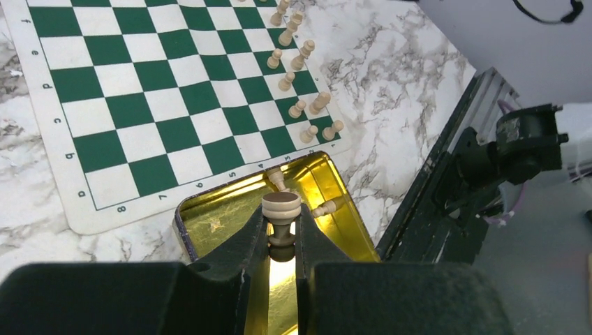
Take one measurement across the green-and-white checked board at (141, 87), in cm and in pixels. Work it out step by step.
Actual size ≈ 32.9 cm
Edge pixels: (37, 120), (299, 39)
Apparent size = √((299 − 37)² + (120 − 39)²) = 274 px
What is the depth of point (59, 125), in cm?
27.9
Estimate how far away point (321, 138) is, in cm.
40.5
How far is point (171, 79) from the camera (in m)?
0.340
